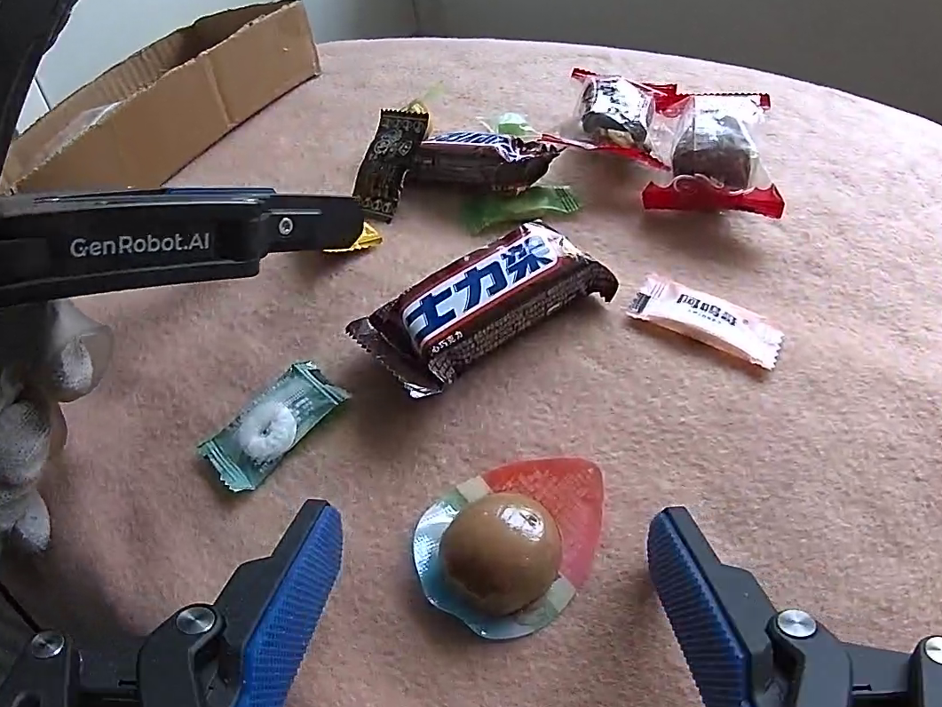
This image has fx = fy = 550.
Before the grasp: does the brown ball seen at <498, 549> fit within a 1 cm grip aperture? (yes/no) No
What depth does the camera see the brown ball seen at <498, 549> at? Reply in plain English. 11.2 cm.
Tell me the distance from the camera to the cardboard box. Reply in plain English. 25.6 cm or so.
